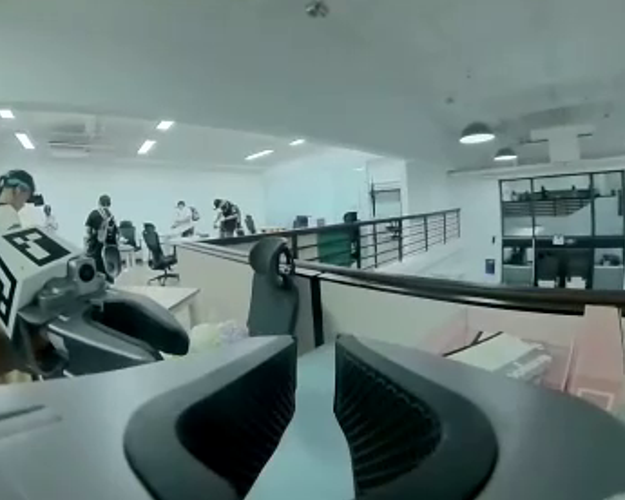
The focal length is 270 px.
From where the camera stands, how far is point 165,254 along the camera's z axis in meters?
4.643

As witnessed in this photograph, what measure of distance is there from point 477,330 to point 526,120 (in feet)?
22.167

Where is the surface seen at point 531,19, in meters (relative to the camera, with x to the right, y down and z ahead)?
(2.824, -2.810, 2.086)

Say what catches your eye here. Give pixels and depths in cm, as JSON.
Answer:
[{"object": "narrow slit", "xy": [314, 384], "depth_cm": 79.6}]

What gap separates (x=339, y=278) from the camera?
1.047 metres

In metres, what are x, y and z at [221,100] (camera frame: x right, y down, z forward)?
(-0.926, -1.472, 2.395)

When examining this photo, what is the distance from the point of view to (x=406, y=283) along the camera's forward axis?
2.918 ft

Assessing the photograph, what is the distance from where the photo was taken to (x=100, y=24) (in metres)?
1.439

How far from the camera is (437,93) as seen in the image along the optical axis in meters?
3.950

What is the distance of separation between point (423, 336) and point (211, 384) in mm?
849

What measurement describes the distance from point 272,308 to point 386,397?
1.012 metres

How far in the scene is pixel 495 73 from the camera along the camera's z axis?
10.835 ft

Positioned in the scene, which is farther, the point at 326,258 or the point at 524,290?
the point at 326,258

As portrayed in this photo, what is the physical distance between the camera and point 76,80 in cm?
149.6

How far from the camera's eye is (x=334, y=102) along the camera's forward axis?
3.239 m

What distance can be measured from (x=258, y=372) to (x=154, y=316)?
0.197 metres

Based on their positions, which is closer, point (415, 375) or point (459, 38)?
point (415, 375)

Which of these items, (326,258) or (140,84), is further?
(326,258)
